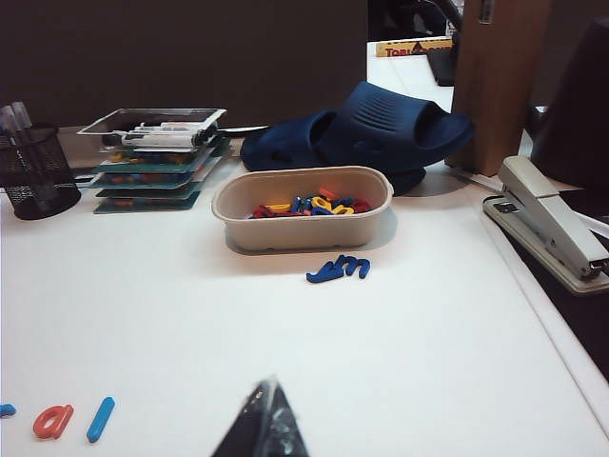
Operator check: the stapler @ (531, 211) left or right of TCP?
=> right
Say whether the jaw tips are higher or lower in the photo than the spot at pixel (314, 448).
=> higher
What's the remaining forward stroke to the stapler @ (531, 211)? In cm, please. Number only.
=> 31.1
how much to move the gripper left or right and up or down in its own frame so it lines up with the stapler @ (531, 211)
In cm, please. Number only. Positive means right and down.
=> [21.8, 12.7]
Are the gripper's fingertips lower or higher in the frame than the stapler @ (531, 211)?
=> lower
